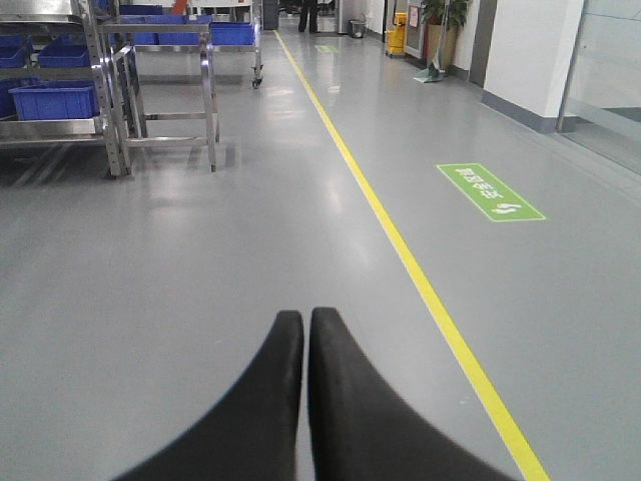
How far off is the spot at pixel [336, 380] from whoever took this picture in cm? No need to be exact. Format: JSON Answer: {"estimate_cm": 8}
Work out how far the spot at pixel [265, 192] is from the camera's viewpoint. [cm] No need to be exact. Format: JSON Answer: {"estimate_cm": 254}
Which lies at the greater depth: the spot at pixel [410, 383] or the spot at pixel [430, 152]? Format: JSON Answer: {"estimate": "spot at pixel [430, 152]"}
